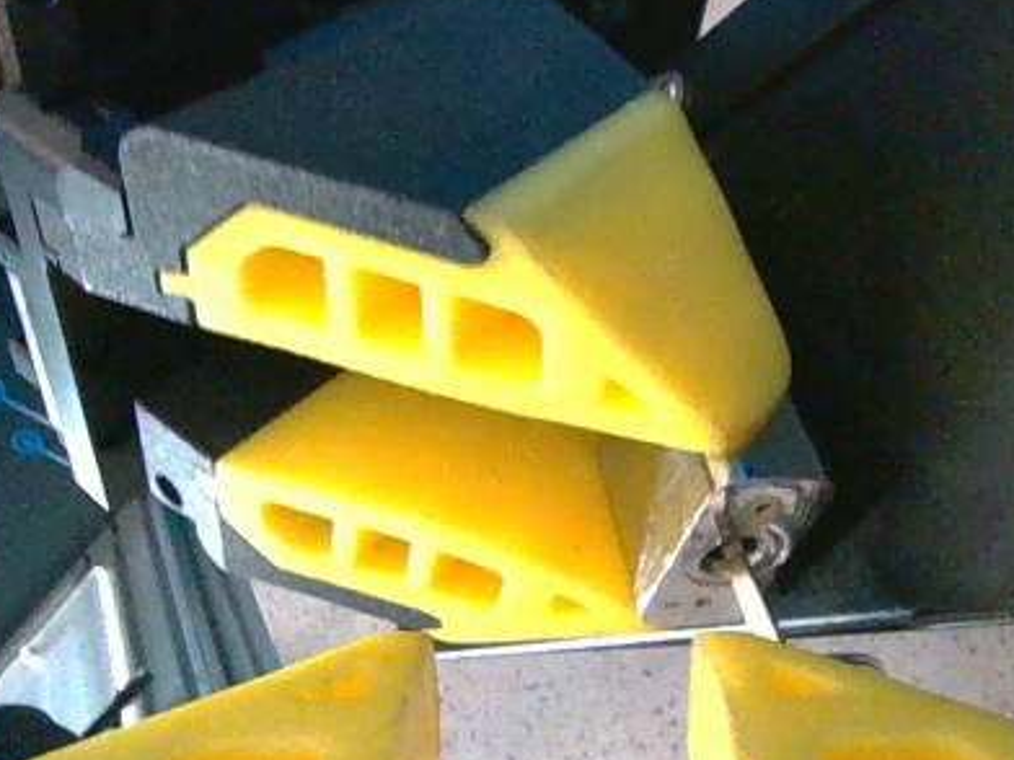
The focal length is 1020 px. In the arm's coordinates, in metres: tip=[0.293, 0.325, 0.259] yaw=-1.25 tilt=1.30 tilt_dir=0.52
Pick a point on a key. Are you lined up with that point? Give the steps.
Key: at (754, 590)
Where the gripper would land, going straight down: below the picture
Offset right in the picture ≈ 0.009 m
Offset up in the picture ≈ 0.018 m
Picture right, in the arm's axes = (cos(yaw), sin(yaw)) = (cos(-1.25), sin(-1.25)) = (0.315, -0.949)
Picture up, in the arm's axes = (-sin(yaw), cos(yaw)) = (0.949, 0.315)
Move = offset right * picture right + offset up * picture up = 0.009 * (0.315, -0.949) + 0.018 * (0.949, 0.315) = (0.020, -0.003) m
New position = tip + move = (0.293, 0.325) + (0.020, -0.003) = (0.313, 0.322) m
Length of the move = sqrt(0.020^2 + (-0.003)^2) = 0.02022 m
Lined up (within 0.02 m)? 0.02022 >= 0.02, so no
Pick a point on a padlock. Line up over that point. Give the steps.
Padlock: at (715, 544)
Where the gripper would land, going straight down: below the picture
Offset right in the picture ≈ 0.009 m
Offset up in the picture ≈ 0.020 m
Picture right, in the arm's axes = (cos(yaw), sin(yaw)) = (cos(-1.25), sin(-1.25)) = (0.315, -0.949)
Picture up, in the arm's axes = (-sin(yaw), cos(yaw)) = (0.949, 0.315)
Move = offset right * picture right + offset up * picture up = 0.009 * (0.315, -0.949) + 0.020 * (0.949, 0.315) = (0.022, -0.002) m
New position = tip + move = (0.293, 0.325) + (0.022, -0.002) = (0.315, 0.323) m
Length of the move = sqrt(0.022^2 + (-0.002)^2) = 0.022 m
Lined up already (within 0.02 m)? 0.022 >= 0.02, so no
